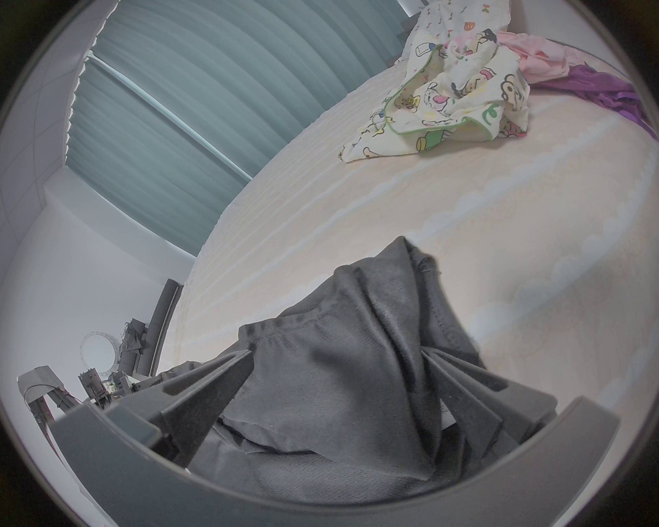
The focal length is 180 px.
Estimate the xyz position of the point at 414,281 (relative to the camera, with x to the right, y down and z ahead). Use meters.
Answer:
(0.052, 0.011, 0.100)

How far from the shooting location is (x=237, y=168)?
1.334 metres

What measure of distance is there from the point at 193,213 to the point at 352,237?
2187mm

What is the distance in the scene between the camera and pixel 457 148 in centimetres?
13.6

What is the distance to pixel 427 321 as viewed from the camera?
3.60 inches

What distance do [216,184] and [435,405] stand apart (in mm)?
1942

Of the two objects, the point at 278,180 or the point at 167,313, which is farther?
the point at 167,313

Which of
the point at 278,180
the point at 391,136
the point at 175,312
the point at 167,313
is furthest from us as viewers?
the point at 167,313

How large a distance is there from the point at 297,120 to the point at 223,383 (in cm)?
154.0

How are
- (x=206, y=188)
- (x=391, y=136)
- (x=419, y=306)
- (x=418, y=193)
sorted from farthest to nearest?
(x=206, y=188), (x=391, y=136), (x=418, y=193), (x=419, y=306)

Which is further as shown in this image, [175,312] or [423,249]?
[175,312]

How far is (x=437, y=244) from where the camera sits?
0.371 ft

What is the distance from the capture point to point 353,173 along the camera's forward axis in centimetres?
23.3

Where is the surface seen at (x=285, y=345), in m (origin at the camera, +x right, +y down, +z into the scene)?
(-0.034, 0.064, 0.129)

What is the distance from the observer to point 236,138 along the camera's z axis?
1145 mm

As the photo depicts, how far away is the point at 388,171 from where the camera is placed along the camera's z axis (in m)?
0.187

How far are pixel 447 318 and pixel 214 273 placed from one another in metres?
0.570

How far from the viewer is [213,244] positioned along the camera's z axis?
0.784 meters

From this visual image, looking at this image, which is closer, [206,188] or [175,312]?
[175,312]

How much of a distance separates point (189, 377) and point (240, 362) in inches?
1.12

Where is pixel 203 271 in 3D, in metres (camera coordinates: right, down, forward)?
(-0.522, 0.034, 0.643)

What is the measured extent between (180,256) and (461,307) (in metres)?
2.887

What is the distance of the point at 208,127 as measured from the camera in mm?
1024
